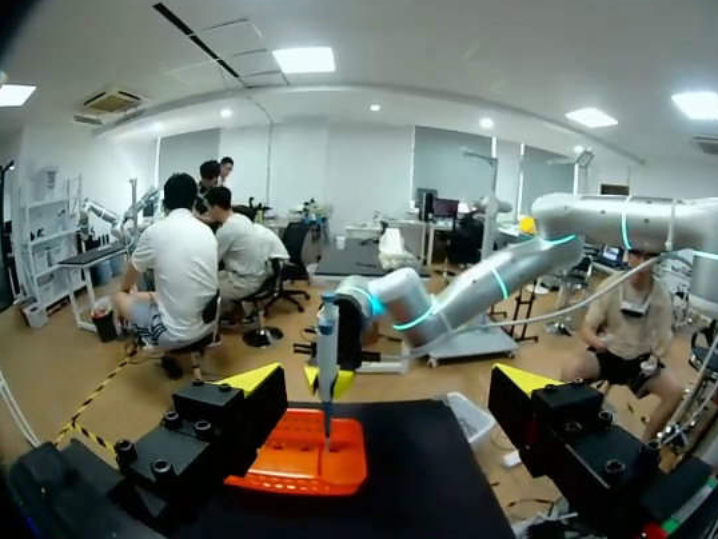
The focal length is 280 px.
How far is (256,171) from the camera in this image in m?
4.81

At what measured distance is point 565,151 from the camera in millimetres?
4342

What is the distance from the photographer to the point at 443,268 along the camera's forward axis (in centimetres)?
462.8

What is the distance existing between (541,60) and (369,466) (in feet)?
9.93

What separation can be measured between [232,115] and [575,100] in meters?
4.96

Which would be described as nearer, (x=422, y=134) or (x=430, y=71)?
(x=430, y=71)

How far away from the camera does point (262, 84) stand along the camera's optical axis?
2934 millimetres

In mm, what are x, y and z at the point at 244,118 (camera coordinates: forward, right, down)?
(4081, -2015, -2559)

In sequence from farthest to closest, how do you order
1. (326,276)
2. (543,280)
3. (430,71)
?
(543,280) → (430,71) → (326,276)

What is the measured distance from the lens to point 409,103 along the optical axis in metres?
3.43

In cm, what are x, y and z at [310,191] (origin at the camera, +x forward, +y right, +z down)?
(492.0, -89.0, -139.4)

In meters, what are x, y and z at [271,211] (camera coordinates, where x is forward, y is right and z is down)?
(4.734, -1.541, -1.002)

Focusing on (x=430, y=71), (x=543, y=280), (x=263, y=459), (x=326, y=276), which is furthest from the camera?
(x=543, y=280)

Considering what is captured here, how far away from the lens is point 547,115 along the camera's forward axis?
302.1 cm

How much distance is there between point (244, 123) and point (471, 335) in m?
5.03

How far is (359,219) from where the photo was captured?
5141 mm

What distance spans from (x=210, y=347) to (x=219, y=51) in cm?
269.5

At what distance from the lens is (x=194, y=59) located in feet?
6.09

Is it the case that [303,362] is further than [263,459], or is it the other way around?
[303,362]

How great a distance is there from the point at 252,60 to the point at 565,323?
14.277 ft

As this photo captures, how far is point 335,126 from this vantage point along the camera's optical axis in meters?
4.64

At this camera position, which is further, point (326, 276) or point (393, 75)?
point (393, 75)

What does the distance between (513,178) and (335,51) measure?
4593 mm
